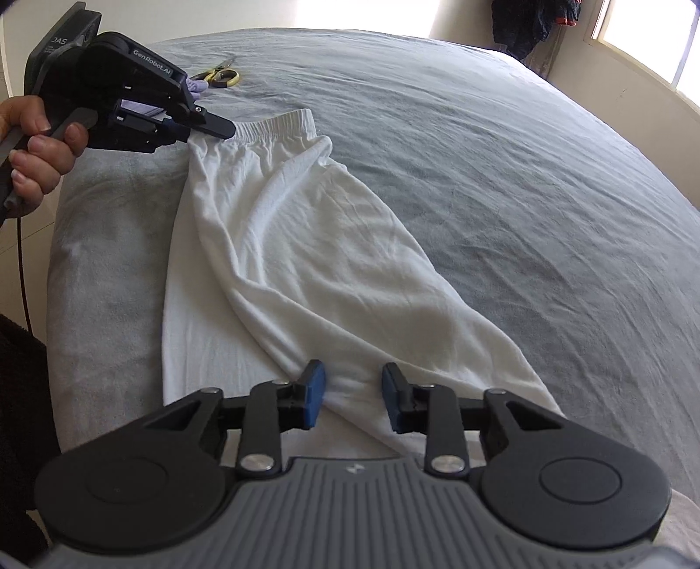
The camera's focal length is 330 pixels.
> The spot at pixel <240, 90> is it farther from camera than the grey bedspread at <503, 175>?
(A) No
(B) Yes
(B)
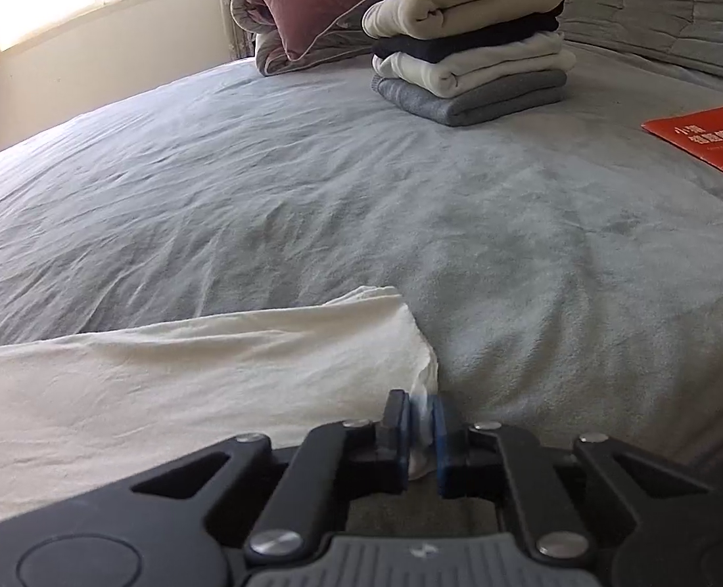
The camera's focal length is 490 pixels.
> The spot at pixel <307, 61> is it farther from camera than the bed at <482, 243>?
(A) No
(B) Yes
(B)
